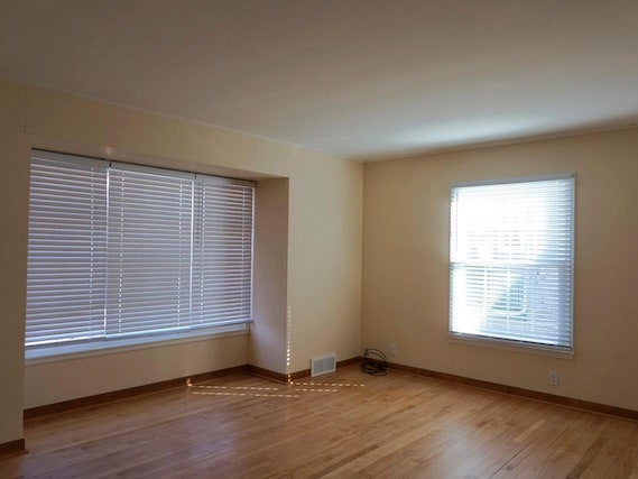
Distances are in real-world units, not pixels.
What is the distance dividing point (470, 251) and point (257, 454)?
2.85m

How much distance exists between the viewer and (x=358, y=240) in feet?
18.9

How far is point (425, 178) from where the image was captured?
17.1ft

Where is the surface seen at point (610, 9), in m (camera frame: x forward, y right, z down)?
(2.03, 1.25, -0.99)

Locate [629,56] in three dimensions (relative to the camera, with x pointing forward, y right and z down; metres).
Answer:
(2.53, 1.66, -0.98)

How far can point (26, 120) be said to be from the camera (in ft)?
10.6

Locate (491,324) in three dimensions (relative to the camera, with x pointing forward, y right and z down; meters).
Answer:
(4.65, 1.69, 0.83)

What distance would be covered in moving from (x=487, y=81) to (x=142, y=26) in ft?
6.51

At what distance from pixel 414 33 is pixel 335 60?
52 centimetres

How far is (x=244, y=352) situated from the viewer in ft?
17.2

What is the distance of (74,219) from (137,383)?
154 centimetres

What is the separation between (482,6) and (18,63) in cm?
261

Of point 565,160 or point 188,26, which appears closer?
point 188,26

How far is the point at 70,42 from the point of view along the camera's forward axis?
2536 mm

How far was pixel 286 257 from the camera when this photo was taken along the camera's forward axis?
194 inches

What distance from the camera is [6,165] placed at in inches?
124

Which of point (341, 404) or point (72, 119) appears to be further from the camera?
point (341, 404)

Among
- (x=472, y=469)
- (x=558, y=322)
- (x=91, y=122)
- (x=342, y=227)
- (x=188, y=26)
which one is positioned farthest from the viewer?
(x=342, y=227)

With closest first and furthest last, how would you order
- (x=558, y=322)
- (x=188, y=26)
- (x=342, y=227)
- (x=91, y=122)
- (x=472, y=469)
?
(x=188, y=26), (x=472, y=469), (x=91, y=122), (x=558, y=322), (x=342, y=227)

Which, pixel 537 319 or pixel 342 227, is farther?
pixel 342 227

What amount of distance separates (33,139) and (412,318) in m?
3.89

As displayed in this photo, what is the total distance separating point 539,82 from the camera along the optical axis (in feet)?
9.70

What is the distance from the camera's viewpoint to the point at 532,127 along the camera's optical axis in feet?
13.2
